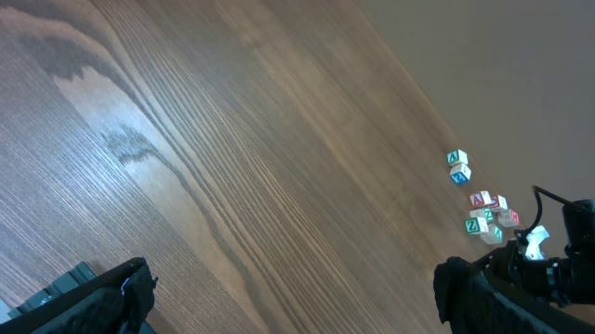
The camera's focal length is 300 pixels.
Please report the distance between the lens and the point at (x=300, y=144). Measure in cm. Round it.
Roughly 49 cm from the viewpoint.
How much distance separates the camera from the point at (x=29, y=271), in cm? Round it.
The depth is 27 cm.
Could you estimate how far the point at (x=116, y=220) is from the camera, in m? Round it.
The point at (x=116, y=220) sits about 0.32 m away.
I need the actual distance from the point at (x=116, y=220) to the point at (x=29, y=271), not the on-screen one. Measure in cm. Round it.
Around 8 cm.
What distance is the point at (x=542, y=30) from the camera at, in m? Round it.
0.55 m.
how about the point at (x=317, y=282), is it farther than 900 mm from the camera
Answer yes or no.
no
